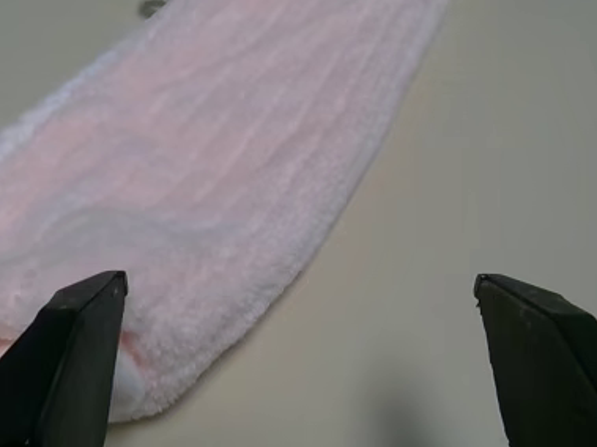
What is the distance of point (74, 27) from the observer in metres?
0.29

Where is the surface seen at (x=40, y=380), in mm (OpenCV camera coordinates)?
(-34, 21, 78)

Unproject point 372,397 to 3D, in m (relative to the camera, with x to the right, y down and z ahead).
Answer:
(0.019, 0.046, 0.165)

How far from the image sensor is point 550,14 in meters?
0.31

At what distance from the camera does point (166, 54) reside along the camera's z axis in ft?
0.81

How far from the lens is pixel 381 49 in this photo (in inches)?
10.63

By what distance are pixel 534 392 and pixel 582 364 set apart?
14 mm

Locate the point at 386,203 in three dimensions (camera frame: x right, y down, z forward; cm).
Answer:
(3.0, -0.7, 21.5)

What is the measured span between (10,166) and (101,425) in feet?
0.41

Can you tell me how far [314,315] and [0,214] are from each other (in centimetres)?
10.0

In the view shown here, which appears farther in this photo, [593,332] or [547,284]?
[547,284]

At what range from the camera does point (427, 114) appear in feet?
0.82

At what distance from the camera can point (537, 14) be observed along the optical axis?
0.31 m

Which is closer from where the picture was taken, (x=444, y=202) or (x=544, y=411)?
(x=544, y=411)

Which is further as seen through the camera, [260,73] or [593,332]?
[260,73]

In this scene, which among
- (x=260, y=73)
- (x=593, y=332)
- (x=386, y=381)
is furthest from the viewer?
(x=260, y=73)

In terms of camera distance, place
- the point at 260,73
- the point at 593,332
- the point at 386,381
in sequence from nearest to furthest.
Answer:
the point at 593,332, the point at 386,381, the point at 260,73

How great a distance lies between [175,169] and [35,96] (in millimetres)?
88

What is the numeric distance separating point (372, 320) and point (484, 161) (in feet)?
0.28

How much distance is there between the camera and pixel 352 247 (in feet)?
0.66

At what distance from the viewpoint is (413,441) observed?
0.515 feet

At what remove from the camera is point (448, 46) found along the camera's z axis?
286mm

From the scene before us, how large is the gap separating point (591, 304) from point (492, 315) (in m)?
0.09
